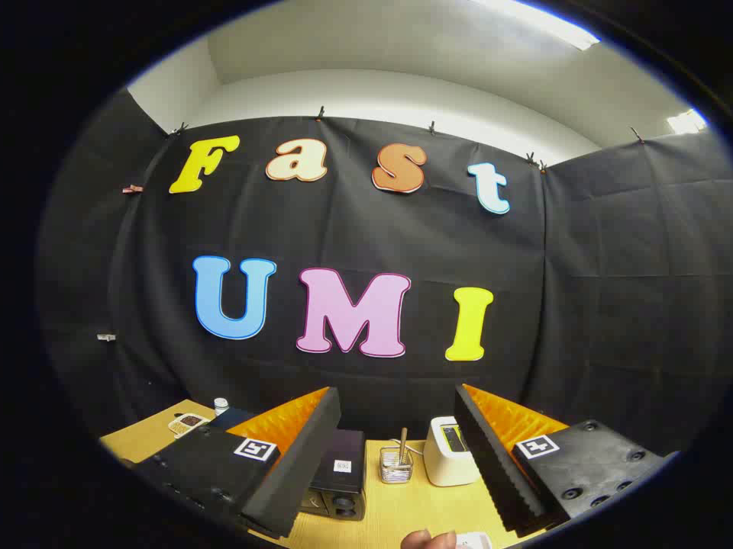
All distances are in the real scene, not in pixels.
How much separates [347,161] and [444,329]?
32.48 inches

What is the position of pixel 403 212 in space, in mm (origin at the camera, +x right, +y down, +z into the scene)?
(132, -265, 894)

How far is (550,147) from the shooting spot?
1.237 m

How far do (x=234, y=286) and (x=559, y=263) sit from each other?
1.336 meters

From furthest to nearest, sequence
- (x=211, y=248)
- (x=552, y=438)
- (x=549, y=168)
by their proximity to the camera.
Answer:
(x=549, y=168) > (x=211, y=248) > (x=552, y=438)

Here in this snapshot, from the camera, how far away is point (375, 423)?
0.756 m

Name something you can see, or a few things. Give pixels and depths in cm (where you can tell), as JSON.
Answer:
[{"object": "clear holder", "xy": [395, 463]}, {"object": "white-capped bottle", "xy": [221, 405]}, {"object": "wooden table", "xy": [402, 511]}, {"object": "black toaster oven", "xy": [339, 476]}, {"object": "white appliance", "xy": [449, 451], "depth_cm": 38.3}, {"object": "small packet", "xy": [188, 423]}]

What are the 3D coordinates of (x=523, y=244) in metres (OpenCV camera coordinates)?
(0.680, -0.161, 0.937)

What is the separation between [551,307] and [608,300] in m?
0.278

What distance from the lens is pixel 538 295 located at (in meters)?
0.903

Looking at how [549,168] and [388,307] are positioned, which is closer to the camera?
[388,307]

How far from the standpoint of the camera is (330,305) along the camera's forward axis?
32.11 inches

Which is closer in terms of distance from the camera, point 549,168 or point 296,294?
point 296,294

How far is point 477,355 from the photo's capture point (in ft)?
2.708

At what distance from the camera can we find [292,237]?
0.844 m

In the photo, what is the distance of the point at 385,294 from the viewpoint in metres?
0.833

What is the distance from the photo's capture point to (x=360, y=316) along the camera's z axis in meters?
0.817

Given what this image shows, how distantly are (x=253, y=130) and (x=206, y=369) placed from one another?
116.9 centimetres
